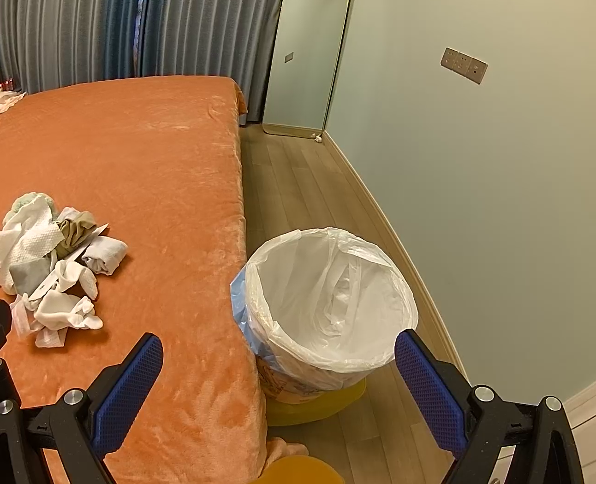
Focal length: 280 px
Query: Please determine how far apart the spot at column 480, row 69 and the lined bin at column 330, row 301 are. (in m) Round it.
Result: 1.01 m
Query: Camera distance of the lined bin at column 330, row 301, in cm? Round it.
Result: 56 cm
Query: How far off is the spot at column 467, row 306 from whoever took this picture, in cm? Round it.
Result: 90 cm
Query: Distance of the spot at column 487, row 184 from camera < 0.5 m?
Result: no
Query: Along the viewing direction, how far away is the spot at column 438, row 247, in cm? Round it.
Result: 107 cm
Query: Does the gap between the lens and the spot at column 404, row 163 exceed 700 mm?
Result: yes
